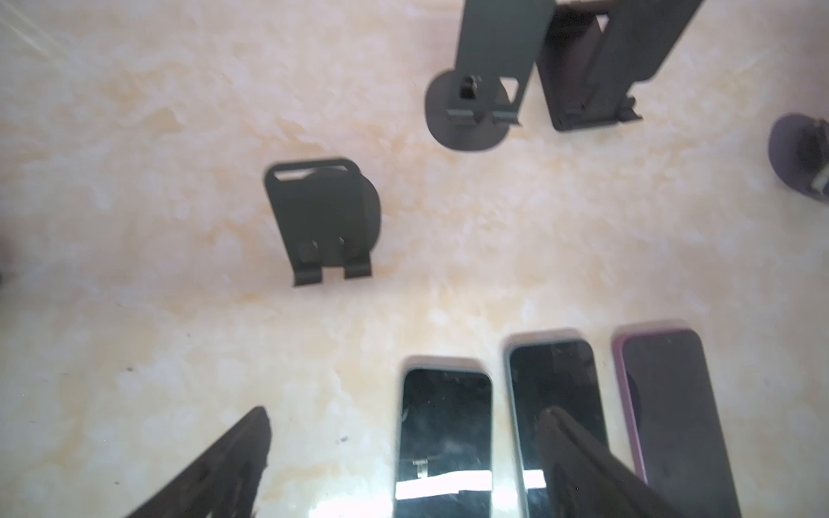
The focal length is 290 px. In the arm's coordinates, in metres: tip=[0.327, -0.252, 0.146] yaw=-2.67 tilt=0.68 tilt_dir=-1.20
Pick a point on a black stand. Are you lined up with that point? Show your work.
Black stand: at (326, 206)
Where the gripper would land if lowered vertically: (386, 366)
Error right in the image ≈ -0.041 m
Error up in the image ≈ 0.098 m
Image right, in the arm's axes = (cos(yaw), sin(yaw)) = (cos(-2.67), sin(-2.67)) = (-0.891, -0.454)
Image up, in the arm's axes = (-sin(yaw), cos(yaw)) = (0.454, -0.891)
Move = error right × image right + error up × image up = -0.041 × (-0.891, -0.454) + 0.098 × (0.454, -0.891) = (0.081, -0.069) m
New position = tip + move = (0.327, -0.252) + (0.081, -0.069) = (0.408, -0.321) m
Distance to move = √(0.081² + (-0.069)²) = 0.106 m
Lined up (within 0.02 m)? 0.106 ≥ 0.02, so no
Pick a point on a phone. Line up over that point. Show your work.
Phone: at (444, 457)
Where the gripper would land if lowered vertically: (386, 366)
Error right in the image ≈ 0.044 m
Error up in the image ≈ -0.061 m
Image right, in the arm's axes = (cos(yaw), sin(yaw)) = (cos(-2.67), sin(-2.67)) = (-0.891, -0.454)
Image up, in the arm's axes = (-sin(yaw), cos(yaw)) = (0.454, -0.891)
Move = error right × image right + error up × image up = 0.044 × (-0.891, -0.454) + (-0.061) × (0.454, -0.891) = (-0.067, 0.034) m
New position = tip + move = (0.327, -0.252) + (-0.067, 0.034) = (0.260, -0.218) m
Distance to move = √((-0.067)² + 0.034²) = 0.075 m
Lined up before the move (within 0.02 m)? 0.075 ≥ 0.02, so no
